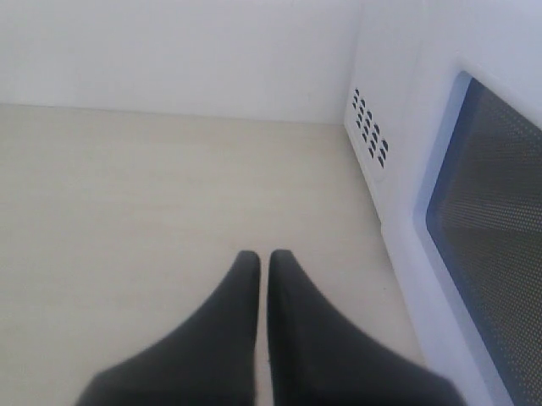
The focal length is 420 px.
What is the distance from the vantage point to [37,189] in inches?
18.28

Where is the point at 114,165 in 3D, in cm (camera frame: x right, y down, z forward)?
(-19.1, -2.3, 51.8)

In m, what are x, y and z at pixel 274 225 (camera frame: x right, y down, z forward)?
(0.006, 0.043, 0.435)

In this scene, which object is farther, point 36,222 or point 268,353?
point 36,222

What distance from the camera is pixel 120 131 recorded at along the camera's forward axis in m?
0.597

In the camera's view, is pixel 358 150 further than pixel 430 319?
Yes

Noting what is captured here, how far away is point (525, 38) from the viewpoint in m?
0.214

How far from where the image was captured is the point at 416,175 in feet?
1.119

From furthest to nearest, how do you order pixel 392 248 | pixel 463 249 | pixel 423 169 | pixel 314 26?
1. pixel 314 26
2. pixel 392 248
3. pixel 423 169
4. pixel 463 249

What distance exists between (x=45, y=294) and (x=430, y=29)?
37.5 cm

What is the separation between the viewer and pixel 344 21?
1.865 feet

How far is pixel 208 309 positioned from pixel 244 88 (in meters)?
0.568

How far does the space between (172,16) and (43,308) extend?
40.2 cm

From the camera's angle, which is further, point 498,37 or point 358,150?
point 358,150

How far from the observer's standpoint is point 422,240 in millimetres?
327

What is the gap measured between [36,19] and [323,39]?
0.388 metres

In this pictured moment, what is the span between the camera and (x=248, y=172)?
524 millimetres

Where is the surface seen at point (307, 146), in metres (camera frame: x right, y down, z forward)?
(0.055, -0.054, 0.594)

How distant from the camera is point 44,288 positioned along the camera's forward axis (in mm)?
346

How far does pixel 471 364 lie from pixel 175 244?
0.863ft

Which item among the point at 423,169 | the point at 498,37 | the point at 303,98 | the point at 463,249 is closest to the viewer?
the point at 498,37

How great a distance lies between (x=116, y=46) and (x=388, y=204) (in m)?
0.433

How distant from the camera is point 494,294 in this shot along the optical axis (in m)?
0.248
